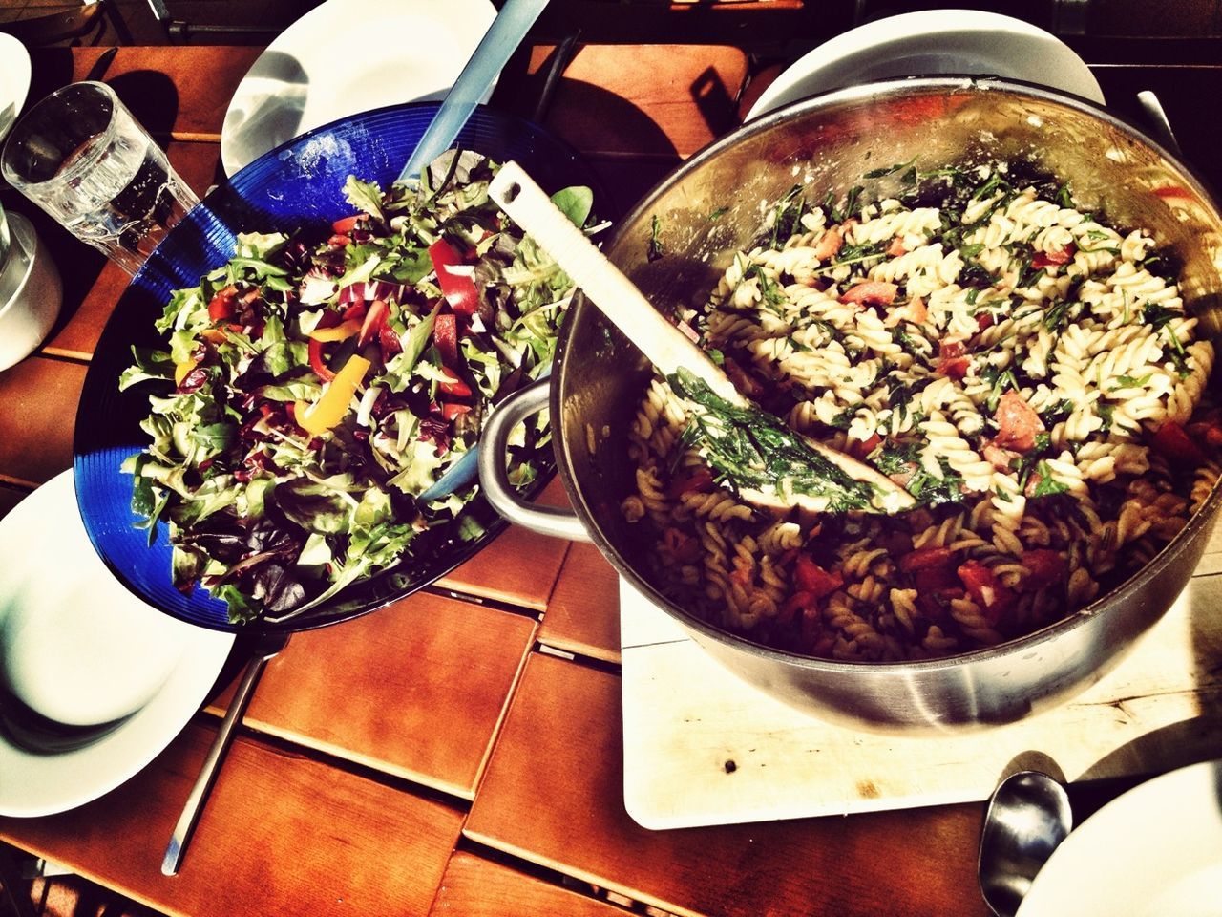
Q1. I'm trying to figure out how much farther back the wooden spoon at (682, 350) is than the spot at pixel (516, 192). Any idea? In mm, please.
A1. About 61 mm

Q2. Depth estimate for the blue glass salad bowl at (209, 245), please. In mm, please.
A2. About 670 mm

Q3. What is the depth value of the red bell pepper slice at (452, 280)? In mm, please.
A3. About 606 mm

